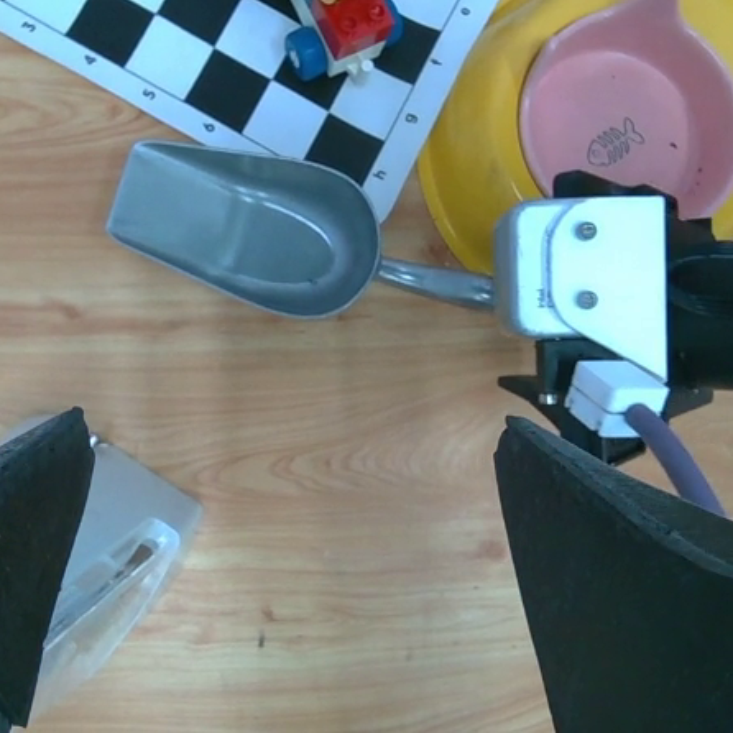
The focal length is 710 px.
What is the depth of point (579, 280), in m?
0.21
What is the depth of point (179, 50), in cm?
39.8
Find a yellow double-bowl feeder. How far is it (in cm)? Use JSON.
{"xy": [671, 63], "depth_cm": 40.1}
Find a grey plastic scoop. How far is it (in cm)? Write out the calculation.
Location: (253, 219)
Opposite edges: (283, 314), (331, 170)
Span in pixels = √((331 − 283)² + (314 − 170)²) = 152 px
Real span ≈ 7.9 cm
Depth = focal length × real span / span in pixels = 710 × 7.9 / 152 = 36.9 cm
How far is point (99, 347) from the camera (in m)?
0.39
